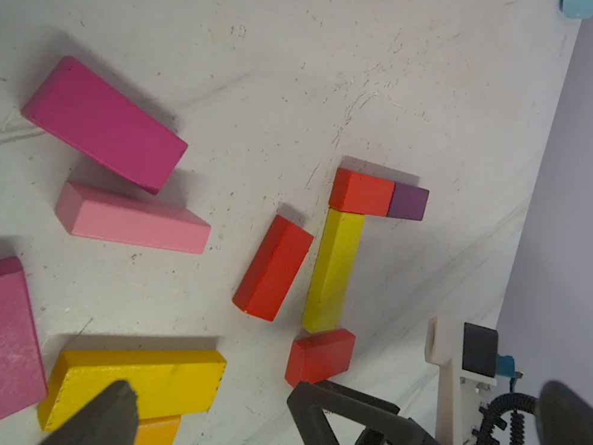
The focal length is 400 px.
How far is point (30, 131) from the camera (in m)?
0.167
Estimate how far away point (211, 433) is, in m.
0.272
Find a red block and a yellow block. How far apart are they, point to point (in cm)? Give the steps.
Red block: pixel (285, 246), depth ~ 26.4 cm
Yellow block: pixel (344, 224), depth ~ 30.5 cm
Difference in the image plane ~ 4.1 cm
Depth difference = 30.5 - 26.4 = 4.1 cm
Distance = sqrt(difference in the image plane**2 + depth difference**2) = sqrt(4.1**2 + 4.1**2) = 5.8 cm
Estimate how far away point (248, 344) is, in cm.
27.8
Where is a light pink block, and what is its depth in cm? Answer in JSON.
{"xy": [97, 214], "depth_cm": 16.5}
